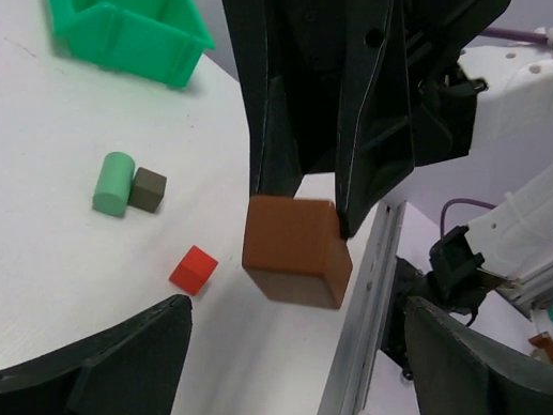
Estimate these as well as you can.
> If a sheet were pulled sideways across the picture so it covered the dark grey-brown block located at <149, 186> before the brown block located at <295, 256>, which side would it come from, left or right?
left
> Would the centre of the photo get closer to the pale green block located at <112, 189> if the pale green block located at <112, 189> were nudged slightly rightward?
yes
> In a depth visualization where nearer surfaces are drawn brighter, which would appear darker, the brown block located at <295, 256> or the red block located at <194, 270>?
the red block
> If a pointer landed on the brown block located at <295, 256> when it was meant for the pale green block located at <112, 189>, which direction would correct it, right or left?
left
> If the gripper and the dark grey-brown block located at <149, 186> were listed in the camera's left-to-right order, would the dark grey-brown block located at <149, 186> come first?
yes
